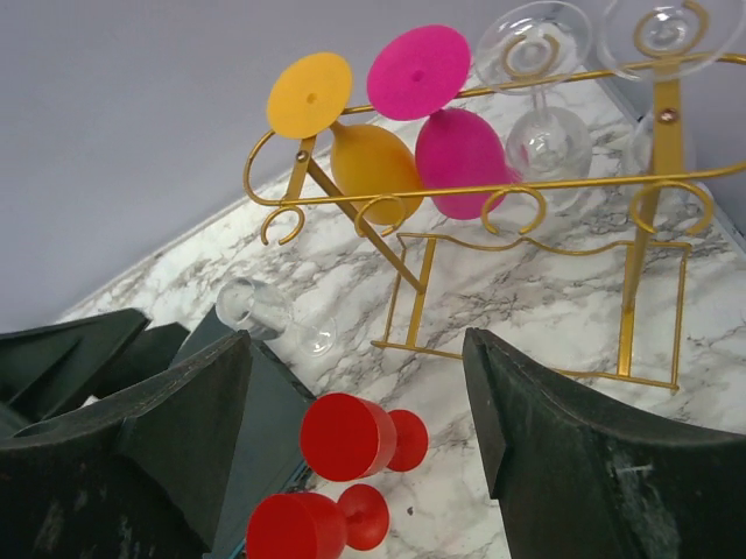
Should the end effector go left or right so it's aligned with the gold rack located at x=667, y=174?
right
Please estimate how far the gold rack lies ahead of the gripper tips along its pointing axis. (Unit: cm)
10.1cm
